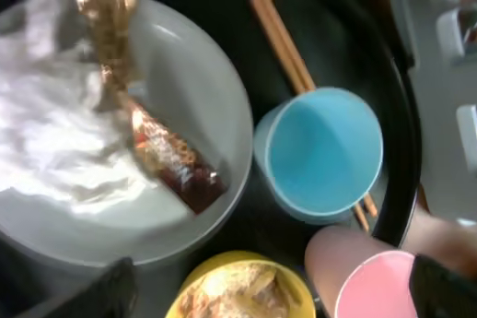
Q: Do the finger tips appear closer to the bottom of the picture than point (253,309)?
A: No.
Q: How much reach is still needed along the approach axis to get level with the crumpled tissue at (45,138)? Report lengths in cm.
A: It's 11.9 cm.
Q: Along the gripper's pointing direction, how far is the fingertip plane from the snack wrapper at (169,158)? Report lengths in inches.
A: Roughly 4.9 in.
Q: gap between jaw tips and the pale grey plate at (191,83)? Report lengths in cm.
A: About 17.9 cm.
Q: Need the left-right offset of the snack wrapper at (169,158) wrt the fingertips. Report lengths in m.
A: From here, 0.076 m left.
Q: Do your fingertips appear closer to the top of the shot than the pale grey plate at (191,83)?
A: No.
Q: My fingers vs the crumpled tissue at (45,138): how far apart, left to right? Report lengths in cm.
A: Around 15.7 cm left.
